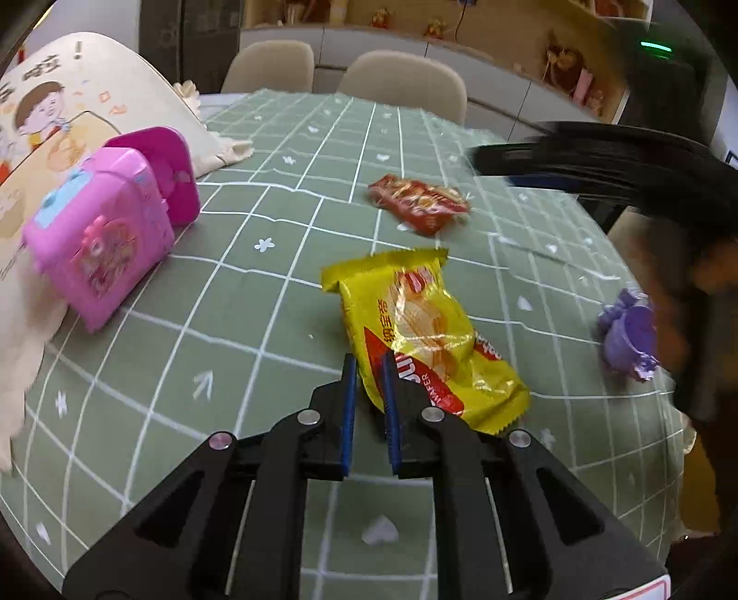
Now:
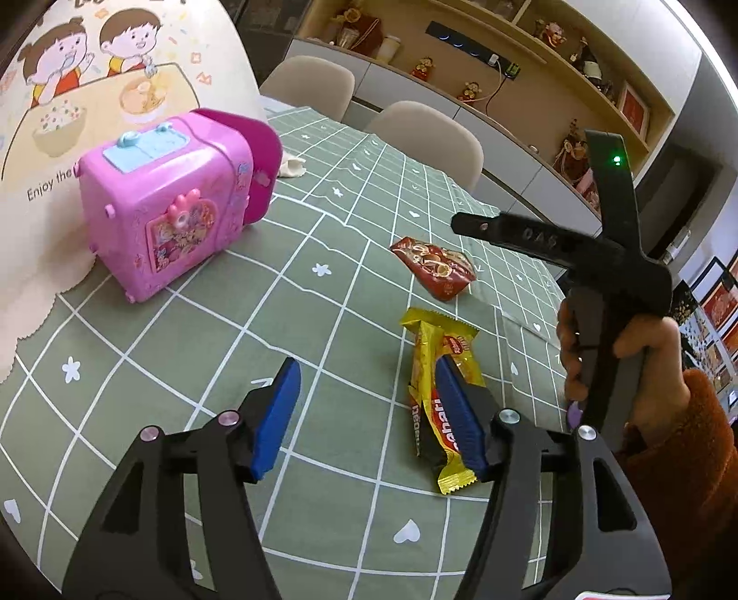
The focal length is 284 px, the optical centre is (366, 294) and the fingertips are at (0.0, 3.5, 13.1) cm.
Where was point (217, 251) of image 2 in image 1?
[159, 259]
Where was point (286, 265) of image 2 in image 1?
[226, 251]
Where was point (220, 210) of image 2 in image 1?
[137, 224]
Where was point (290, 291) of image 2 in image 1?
[230, 276]
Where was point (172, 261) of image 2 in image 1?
[110, 285]
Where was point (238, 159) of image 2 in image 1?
[133, 173]
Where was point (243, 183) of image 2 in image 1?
[148, 191]
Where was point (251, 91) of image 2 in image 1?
[168, 101]
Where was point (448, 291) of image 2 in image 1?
[431, 224]
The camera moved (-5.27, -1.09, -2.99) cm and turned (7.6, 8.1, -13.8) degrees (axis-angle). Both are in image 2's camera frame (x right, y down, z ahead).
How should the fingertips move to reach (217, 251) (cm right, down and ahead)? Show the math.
In image 1: (159, 259)
Lens distortion: too large to triangulate
Estimated depth ≈ 15.8 cm
Right of the camera ≈ -9.3 cm
Down from the camera ≈ -2.7 cm
From the fingertips = (right, down, depth) - fingertips = (-9.3, -2.7, 15.8) - (0.0, 3.5, 13.1) = (-9.3, -6.2, 2.7) cm
Would the fingertips close on that exact spot? no
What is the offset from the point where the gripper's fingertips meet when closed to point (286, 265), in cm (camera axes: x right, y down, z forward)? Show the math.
In image 1: (226, 251)
Lens distortion: too large to triangulate
Estimated depth ≈ 18.9 cm
Right of the camera ≈ -5.5 cm
Down from the camera ≈ -2.0 cm
From the fingertips = (right, down, depth) - fingertips = (-5.5, -2.0, 18.9) - (0.0, 3.5, 13.1) = (-5.5, -5.5, 5.8) cm
Would the fingertips close on that exact spot? no
